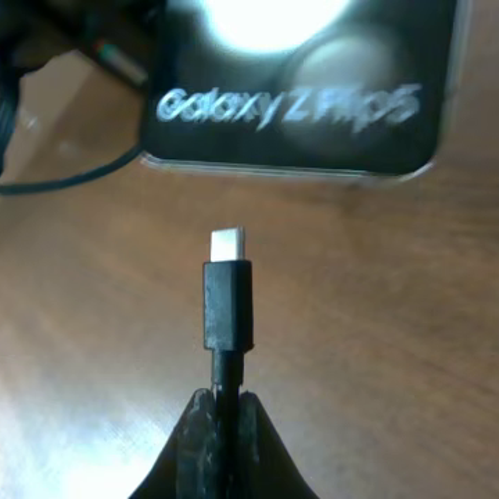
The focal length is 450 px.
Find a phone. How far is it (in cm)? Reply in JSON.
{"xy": [302, 85], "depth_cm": 9.6}
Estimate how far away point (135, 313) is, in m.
0.337
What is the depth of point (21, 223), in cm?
57.9
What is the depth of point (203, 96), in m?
0.105
